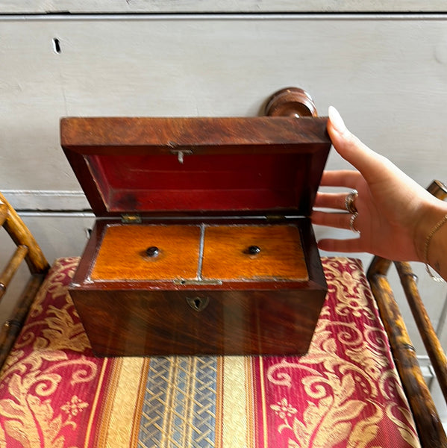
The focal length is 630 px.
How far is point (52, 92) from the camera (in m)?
0.603
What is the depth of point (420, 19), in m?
0.556
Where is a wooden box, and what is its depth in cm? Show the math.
Pixel: (199, 233)
Edges: (65, 152), (324, 284)
Span in the image = sqrt((324 - 65)^2 + (284 - 152)^2) = 291 px
Real span: about 25.0 cm
Distance = focal length * real span / span in the image = 630 * 25.0 / 291 = 54.1 cm
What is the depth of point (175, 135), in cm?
49.0
